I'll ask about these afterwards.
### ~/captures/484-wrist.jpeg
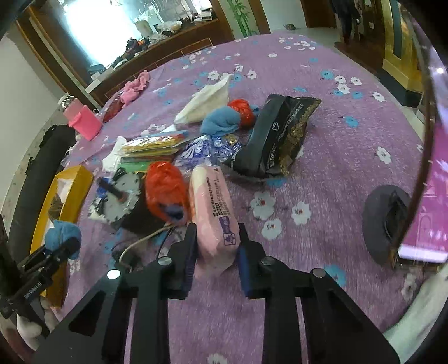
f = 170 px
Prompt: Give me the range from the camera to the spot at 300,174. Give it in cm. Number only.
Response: 15

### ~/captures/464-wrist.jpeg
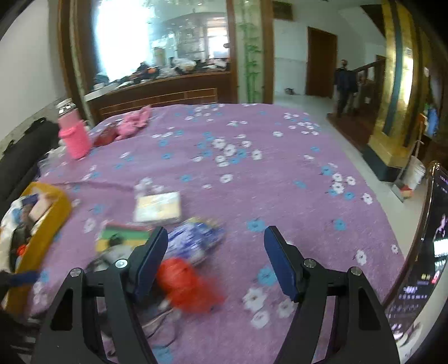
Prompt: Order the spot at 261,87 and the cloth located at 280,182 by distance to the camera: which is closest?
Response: cloth located at 280,182

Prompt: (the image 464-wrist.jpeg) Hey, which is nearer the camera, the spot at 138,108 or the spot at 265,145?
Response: spot at 265,145

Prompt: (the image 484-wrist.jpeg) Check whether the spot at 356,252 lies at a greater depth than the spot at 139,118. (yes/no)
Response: No.

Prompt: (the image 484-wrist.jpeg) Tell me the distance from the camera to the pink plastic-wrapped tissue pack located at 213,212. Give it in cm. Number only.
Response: 11

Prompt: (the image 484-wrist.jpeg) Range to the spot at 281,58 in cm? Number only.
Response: 29

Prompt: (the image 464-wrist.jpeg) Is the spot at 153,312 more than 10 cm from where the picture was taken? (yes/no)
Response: Yes.

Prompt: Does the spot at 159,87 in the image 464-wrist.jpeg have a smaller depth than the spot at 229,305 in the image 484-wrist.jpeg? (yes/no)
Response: No.

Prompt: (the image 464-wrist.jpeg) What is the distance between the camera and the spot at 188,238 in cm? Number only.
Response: 18

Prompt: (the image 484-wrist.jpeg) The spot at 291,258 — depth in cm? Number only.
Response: 12

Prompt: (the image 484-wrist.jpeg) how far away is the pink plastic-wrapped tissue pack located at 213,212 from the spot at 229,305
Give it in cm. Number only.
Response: 8

